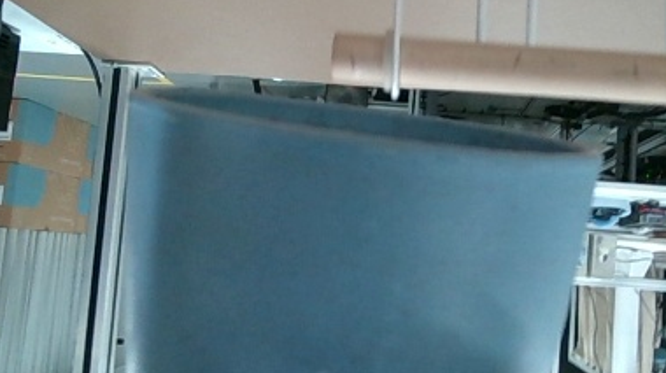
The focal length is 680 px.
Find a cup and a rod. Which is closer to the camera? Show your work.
Cup: pixel (356, 365), depth ≈ 9.2 cm
Rod: pixel (635, 77), depth ≈ 18.5 cm
Depths: 9.2 < 18.5
Closer: cup
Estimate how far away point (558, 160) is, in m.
0.094
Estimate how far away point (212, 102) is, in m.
0.122
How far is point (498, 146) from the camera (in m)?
0.122
